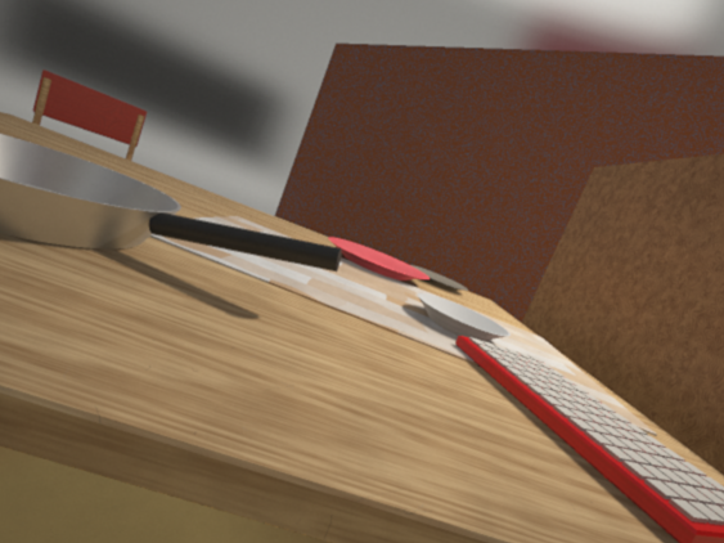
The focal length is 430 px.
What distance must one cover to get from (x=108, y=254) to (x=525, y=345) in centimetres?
60.6

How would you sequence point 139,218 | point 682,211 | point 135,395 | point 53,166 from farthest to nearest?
point 682,211 > point 53,166 > point 139,218 > point 135,395

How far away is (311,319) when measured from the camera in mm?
424

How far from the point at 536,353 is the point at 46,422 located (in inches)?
25.65

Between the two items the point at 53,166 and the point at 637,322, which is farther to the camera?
the point at 637,322

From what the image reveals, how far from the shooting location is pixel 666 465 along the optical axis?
13.41 inches

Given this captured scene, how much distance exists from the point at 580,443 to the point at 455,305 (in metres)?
0.366

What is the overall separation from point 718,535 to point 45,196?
0.505m

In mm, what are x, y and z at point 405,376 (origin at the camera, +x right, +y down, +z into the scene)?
(38, 91, 371)

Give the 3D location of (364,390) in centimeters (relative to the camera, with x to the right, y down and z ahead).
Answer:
(0.2, 8.6, 31.2)

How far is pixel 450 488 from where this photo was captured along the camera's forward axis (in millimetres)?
232

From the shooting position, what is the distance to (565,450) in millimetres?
343

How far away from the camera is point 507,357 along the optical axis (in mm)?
498

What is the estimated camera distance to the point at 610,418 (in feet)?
1.361

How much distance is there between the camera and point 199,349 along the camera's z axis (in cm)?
27.9

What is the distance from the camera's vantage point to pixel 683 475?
1.088ft

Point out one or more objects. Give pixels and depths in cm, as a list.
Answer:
- plate (377, 259): 99.6 cm
- pan (90, 218): 35.1 cm
- keyboard (633, 458): 32.6 cm

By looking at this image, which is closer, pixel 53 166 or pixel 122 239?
pixel 122 239
